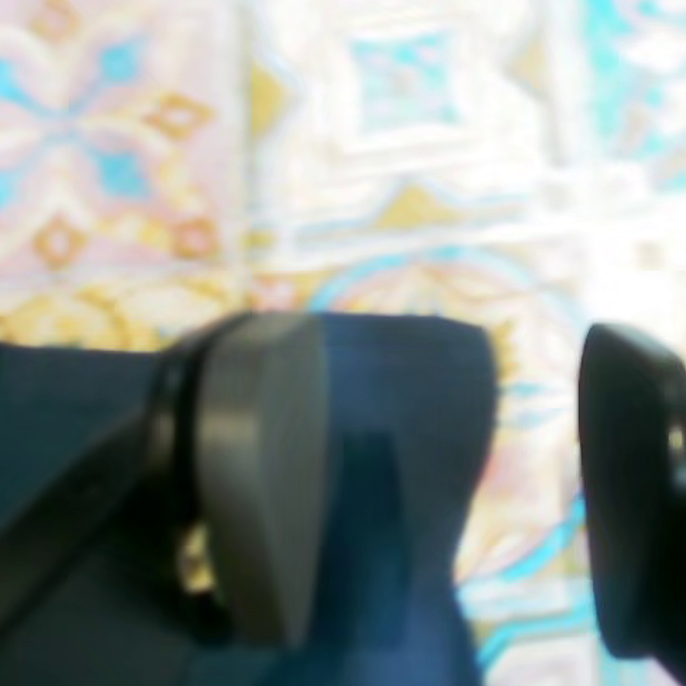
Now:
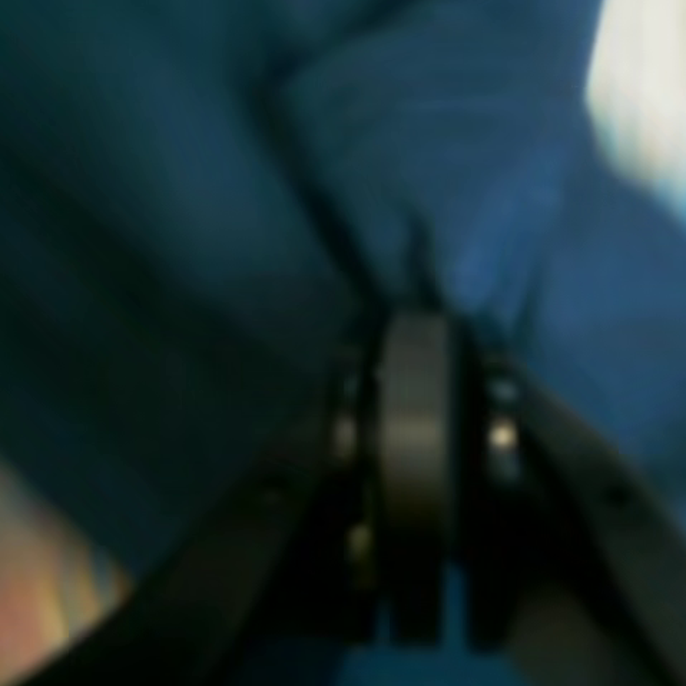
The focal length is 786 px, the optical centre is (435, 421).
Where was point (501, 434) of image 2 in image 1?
moved
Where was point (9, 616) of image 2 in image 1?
out of view
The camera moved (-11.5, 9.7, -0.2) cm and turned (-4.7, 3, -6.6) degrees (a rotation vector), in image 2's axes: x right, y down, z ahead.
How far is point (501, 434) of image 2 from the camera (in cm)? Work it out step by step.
Match in image 1: it moved, so can't triangulate
Depth by eye ≈ 9.4 cm
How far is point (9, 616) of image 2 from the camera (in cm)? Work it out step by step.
Match in image 1: out of view, so can't triangulate
Depth by eye ≈ 17.4 cm
